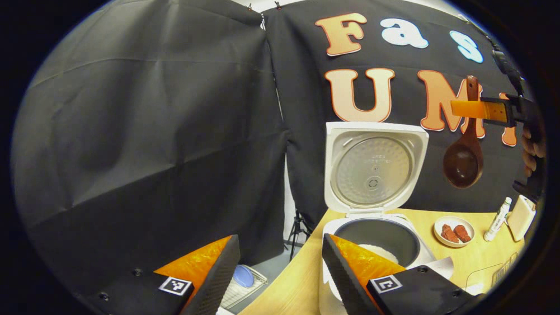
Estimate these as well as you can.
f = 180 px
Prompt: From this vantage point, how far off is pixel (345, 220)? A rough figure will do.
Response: approx. 41 centimeters

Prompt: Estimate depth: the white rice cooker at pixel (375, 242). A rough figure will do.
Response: approx. 39 centimeters

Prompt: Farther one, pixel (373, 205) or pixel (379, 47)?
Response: pixel (379, 47)

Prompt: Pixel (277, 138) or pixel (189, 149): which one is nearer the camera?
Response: pixel (189, 149)

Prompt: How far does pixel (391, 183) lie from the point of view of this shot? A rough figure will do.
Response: approx. 37 centimeters

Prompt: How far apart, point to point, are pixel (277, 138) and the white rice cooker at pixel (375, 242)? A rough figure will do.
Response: approx. 78 centimeters

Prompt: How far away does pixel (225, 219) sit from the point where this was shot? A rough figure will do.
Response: approx. 68 centimeters

